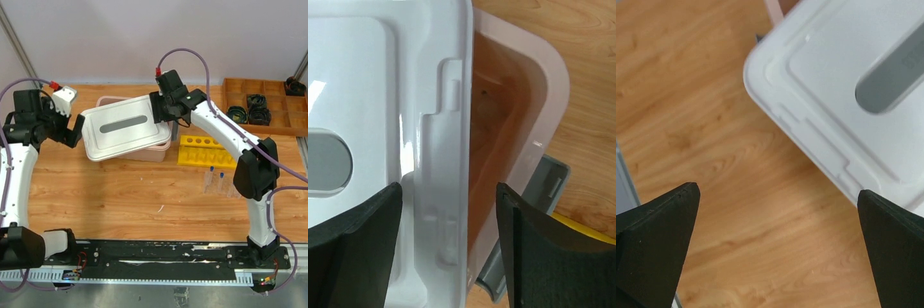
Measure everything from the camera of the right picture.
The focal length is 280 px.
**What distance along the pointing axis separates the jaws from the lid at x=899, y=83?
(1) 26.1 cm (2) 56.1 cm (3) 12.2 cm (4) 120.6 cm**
3

